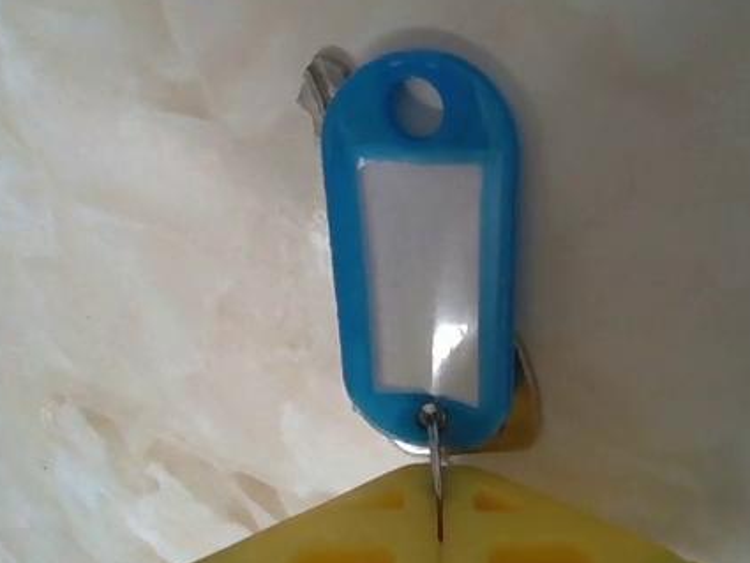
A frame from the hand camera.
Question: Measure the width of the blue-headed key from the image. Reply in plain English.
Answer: The real-world width of the blue-headed key is close to 2.1 centimetres.

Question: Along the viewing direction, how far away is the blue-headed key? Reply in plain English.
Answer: From the lens, the blue-headed key is about 7.5 centimetres away.

